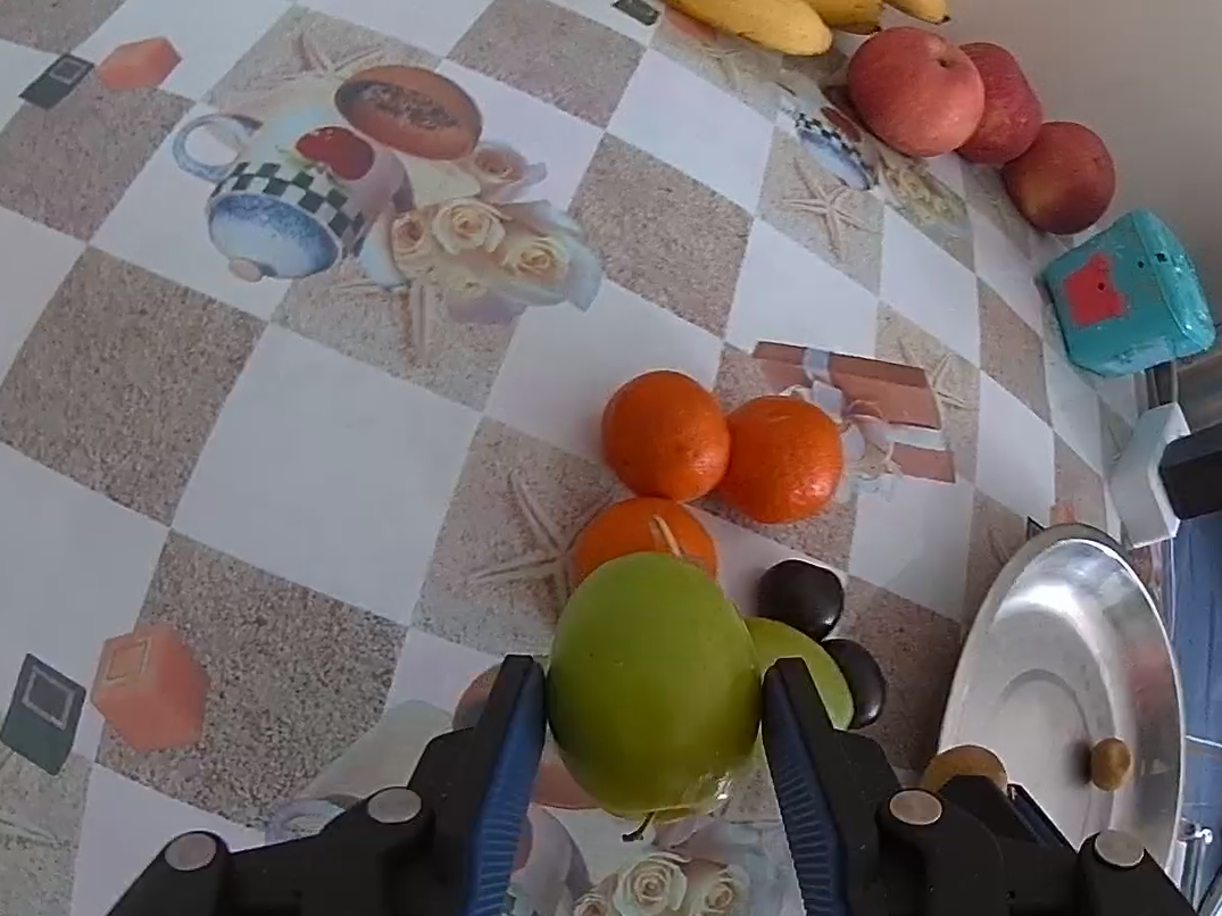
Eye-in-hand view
Of the green fruit at (x=654, y=680) and the counter at (x=66, y=327), which sits deeper in the scene? Tell me briefly. -> The more distant is the counter.
Planning a pinch grasp: is the green fruit at (x=654, y=680) narrower than the 0.6 inches finger gap? -> no
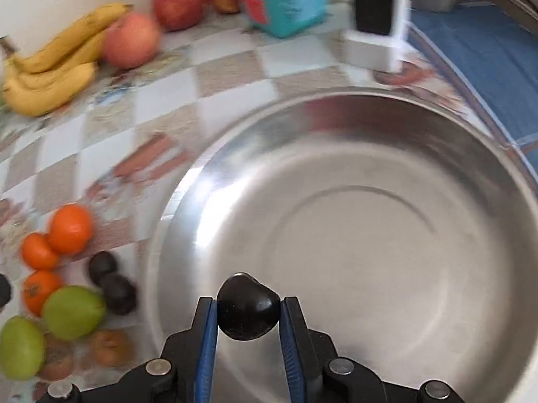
Planning a pinch grasp: is the dark fruit at (x=247, y=313) narrower than the 0.5 inches finger gap? -> no
